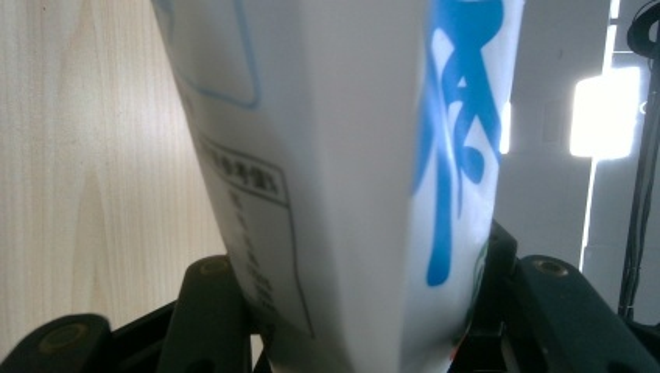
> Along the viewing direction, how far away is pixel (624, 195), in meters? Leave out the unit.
1.367
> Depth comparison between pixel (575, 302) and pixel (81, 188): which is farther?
pixel (81, 188)
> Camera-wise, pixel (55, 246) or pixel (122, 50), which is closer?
pixel (55, 246)
